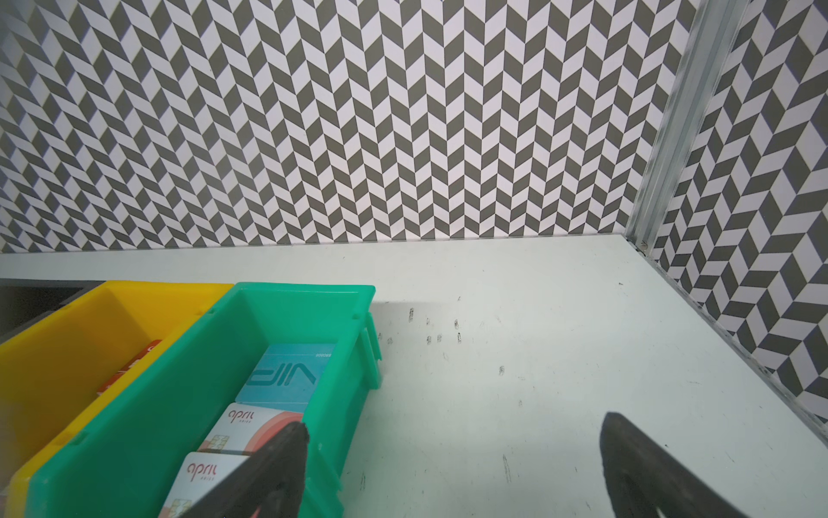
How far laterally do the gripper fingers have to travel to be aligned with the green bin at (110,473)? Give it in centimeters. 16.2 to the left
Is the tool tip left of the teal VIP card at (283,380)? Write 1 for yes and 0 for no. 0
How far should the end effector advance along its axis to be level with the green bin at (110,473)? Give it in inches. 0.9
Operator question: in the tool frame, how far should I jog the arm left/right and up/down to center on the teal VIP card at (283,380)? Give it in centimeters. 11.9 to the left, 9.1 down
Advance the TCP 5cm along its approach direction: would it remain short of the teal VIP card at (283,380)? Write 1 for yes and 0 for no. 1
